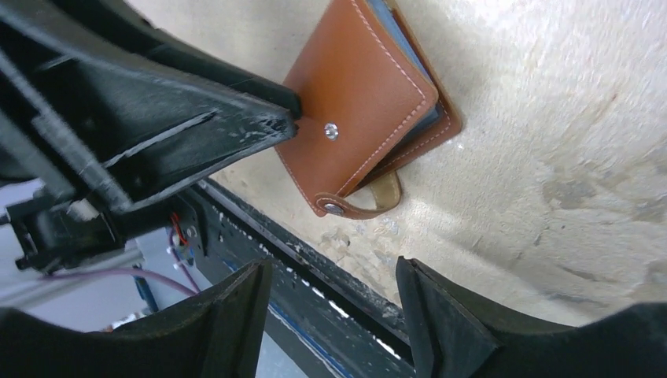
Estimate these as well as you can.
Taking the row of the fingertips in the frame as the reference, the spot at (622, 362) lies below it.
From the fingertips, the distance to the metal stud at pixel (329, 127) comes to 6 centimeters.
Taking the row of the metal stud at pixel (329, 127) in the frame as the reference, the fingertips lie below it.
